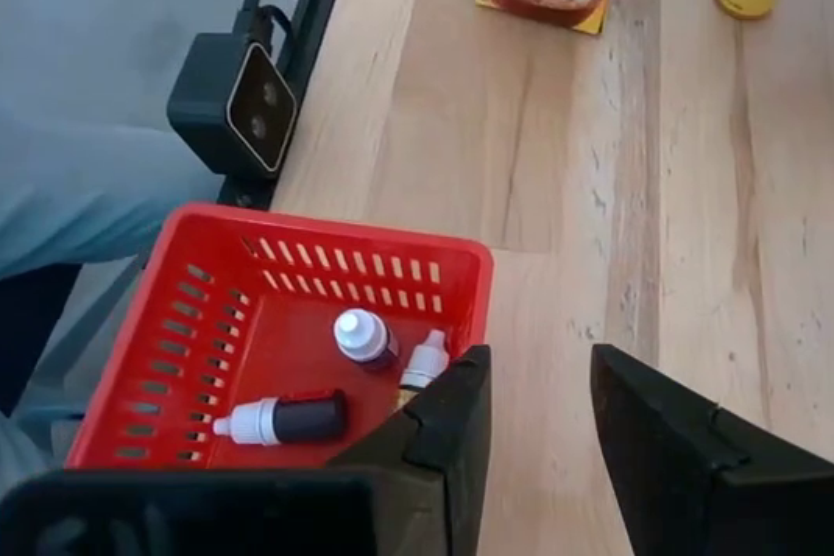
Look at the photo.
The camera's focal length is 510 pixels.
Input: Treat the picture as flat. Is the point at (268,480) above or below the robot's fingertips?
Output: below
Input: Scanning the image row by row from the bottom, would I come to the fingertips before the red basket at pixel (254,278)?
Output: yes
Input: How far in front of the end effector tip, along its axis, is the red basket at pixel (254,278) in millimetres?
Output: approximately 96 mm
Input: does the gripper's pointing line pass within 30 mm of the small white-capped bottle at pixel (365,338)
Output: no
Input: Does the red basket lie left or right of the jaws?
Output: left
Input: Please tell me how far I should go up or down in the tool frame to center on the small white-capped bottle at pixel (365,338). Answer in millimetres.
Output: 25 mm down
